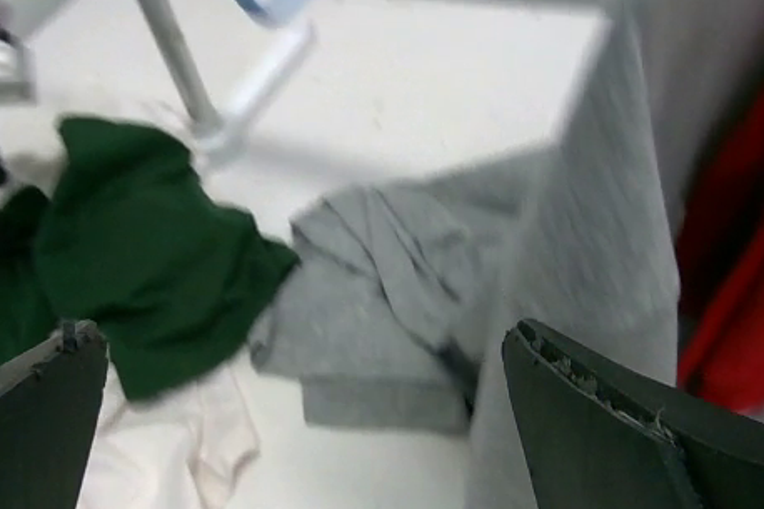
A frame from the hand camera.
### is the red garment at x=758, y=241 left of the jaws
no

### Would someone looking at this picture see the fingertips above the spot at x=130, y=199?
no

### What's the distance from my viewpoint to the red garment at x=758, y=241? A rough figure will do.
9 inches

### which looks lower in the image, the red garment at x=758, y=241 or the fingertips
the fingertips

